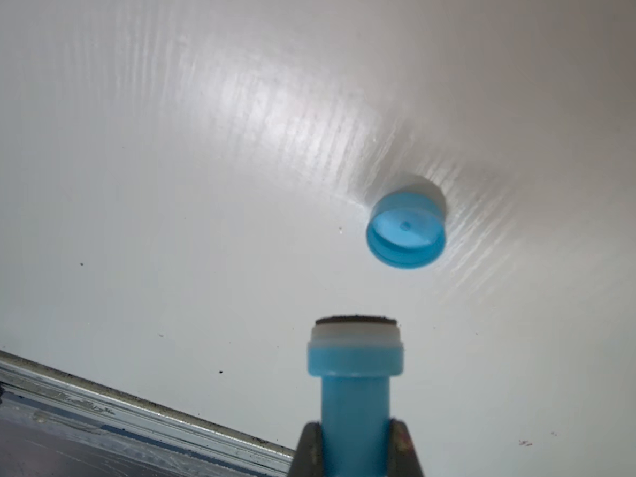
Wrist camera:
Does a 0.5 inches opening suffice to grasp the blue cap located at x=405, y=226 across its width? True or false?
false
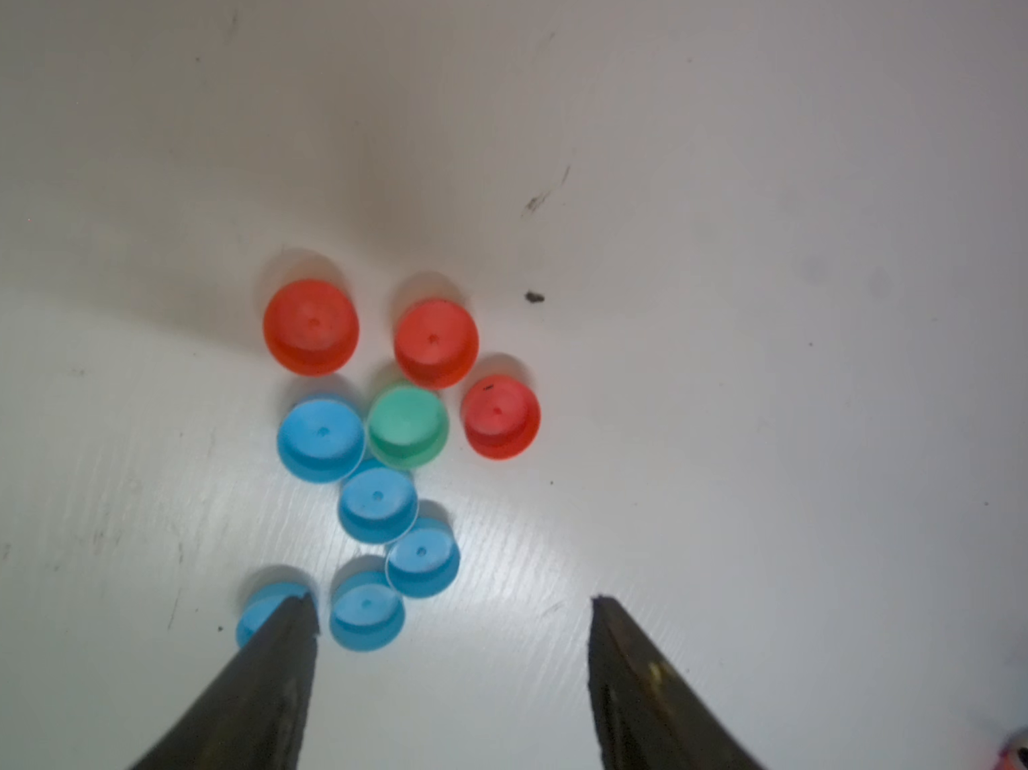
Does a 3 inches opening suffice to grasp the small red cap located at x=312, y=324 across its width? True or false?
true
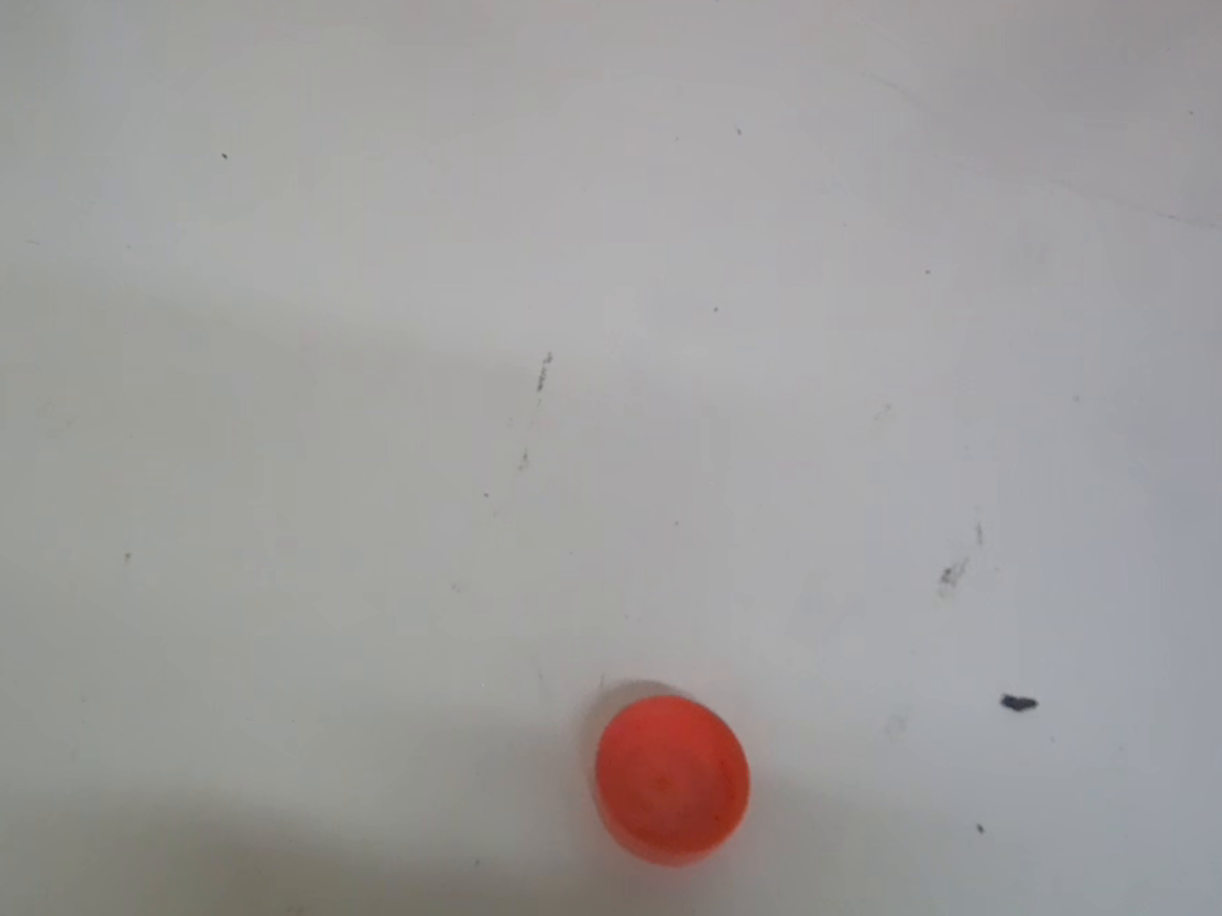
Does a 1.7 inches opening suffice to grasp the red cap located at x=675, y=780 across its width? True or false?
true
